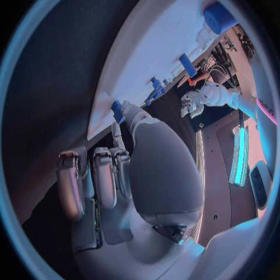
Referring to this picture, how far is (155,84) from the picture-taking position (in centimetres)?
10.8

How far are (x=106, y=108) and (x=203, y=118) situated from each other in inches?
123.16

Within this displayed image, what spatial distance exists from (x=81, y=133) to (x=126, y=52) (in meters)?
0.13

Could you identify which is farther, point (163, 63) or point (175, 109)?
point (175, 109)

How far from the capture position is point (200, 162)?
5.363ft

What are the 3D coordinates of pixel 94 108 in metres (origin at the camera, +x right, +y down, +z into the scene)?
(-0.056, -0.032, 0.090)

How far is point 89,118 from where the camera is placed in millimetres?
110

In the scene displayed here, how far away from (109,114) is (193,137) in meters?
2.64

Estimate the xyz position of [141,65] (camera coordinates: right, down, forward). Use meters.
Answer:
(0.004, -0.059, 0.065)

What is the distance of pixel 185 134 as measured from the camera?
5.454 ft

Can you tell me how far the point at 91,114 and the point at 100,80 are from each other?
0.165 feet

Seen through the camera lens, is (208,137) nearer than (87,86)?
No

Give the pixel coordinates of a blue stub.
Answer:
(117, 110)

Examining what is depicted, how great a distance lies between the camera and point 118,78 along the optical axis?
0.06 meters

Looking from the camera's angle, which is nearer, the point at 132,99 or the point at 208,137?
the point at 132,99

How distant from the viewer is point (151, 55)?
0.192ft

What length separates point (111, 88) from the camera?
7.0cm

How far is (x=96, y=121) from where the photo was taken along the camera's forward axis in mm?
125
